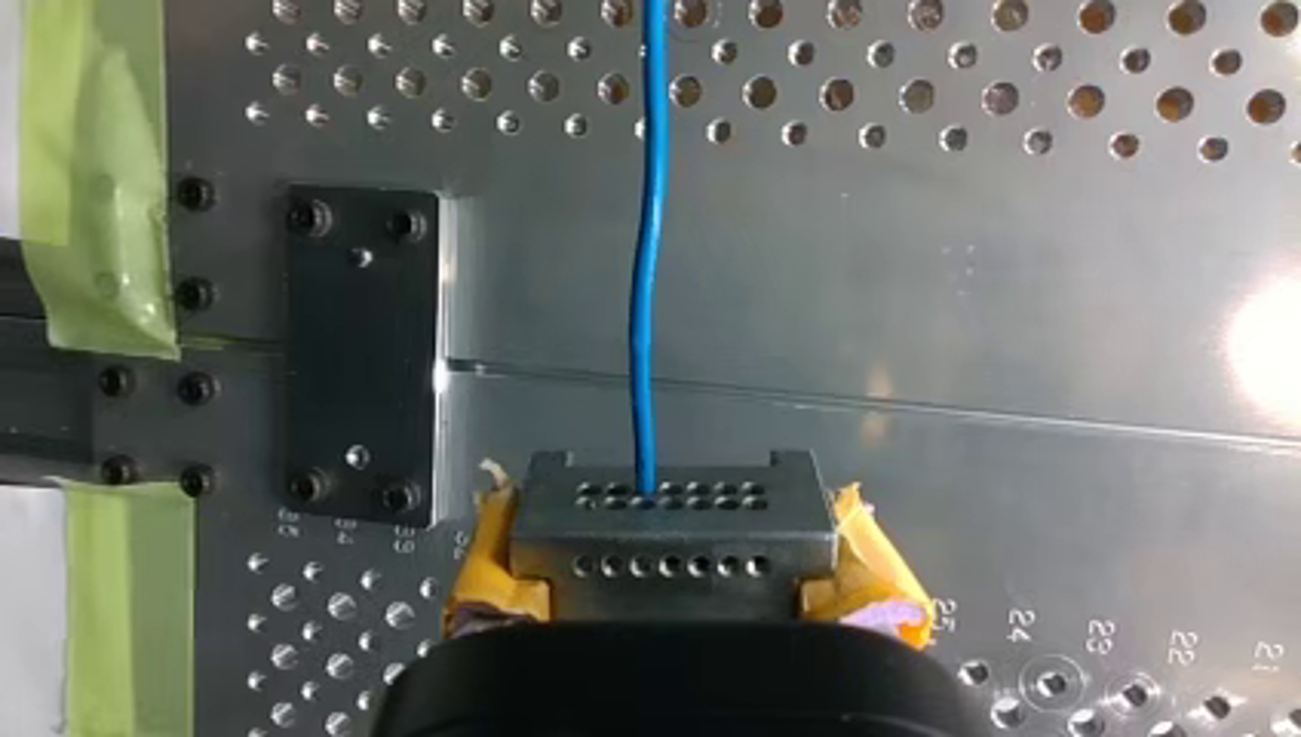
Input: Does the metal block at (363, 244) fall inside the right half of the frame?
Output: no
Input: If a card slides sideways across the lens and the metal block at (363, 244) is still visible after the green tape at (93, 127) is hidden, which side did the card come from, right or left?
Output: left
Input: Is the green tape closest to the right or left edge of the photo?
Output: left
